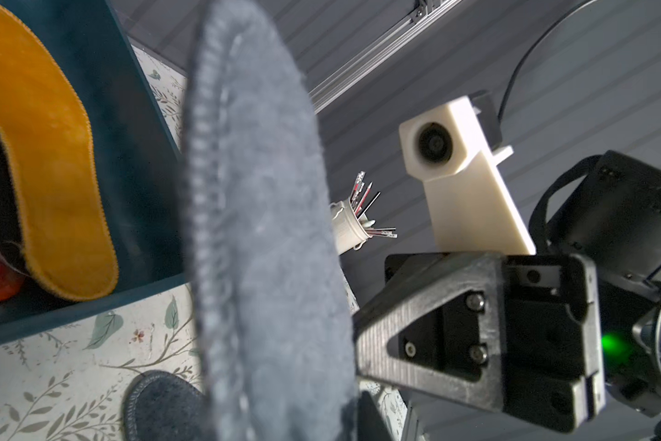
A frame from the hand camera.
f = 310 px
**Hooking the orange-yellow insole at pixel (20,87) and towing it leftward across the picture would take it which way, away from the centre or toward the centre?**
away from the centre

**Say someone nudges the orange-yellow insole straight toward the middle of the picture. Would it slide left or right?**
right

